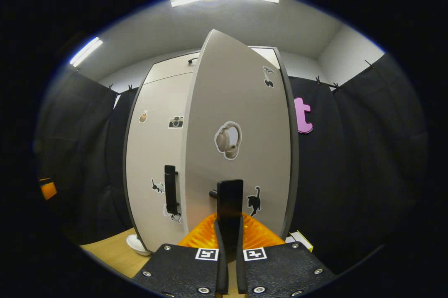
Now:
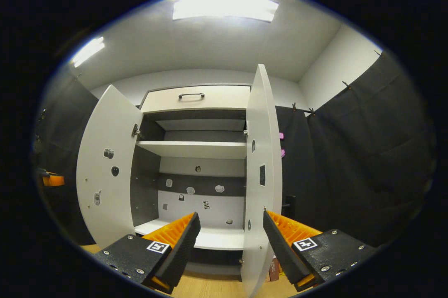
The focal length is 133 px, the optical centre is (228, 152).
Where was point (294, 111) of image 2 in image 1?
[318, 84]
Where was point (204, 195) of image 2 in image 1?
hidden
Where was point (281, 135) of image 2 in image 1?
[307, 107]
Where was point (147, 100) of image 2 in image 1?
[151, 73]
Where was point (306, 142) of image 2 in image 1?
[334, 118]
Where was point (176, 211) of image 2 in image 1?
hidden
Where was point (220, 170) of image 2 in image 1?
hidden
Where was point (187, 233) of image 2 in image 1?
on the gripper
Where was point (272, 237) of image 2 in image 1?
on the gripper
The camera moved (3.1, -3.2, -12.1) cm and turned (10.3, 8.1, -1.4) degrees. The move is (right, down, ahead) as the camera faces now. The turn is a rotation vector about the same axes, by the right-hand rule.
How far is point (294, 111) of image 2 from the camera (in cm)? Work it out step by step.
Match in image 1: (318, 84)
Lens distortion: too large to triangulate
Depth by eye ≈ 130.0 cm
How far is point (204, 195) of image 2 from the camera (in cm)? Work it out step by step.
Match in image 1: hidden, so can't triangulate
Depth by eye ≈ 75.0 cm
